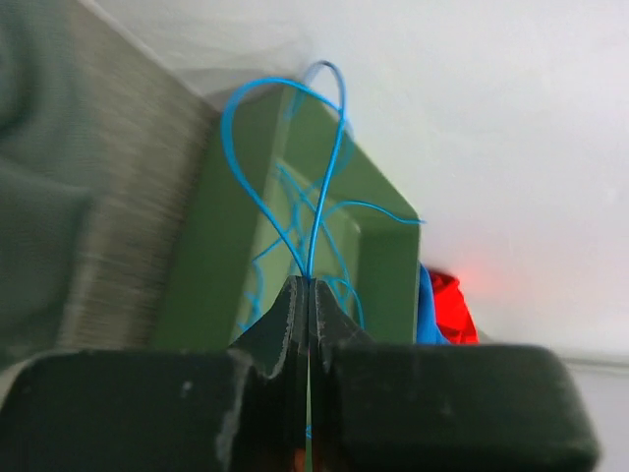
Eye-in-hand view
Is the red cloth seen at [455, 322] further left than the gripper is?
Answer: No.
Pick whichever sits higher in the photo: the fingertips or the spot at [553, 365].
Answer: The fingertips.
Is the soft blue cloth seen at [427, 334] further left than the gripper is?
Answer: No.
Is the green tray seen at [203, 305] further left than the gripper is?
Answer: Yes.
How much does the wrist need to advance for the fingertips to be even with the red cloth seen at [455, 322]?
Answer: 0.118 meters.
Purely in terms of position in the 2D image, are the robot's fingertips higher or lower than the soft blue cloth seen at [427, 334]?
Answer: Higher.
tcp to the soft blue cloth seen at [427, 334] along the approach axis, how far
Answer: 0.058 meters.
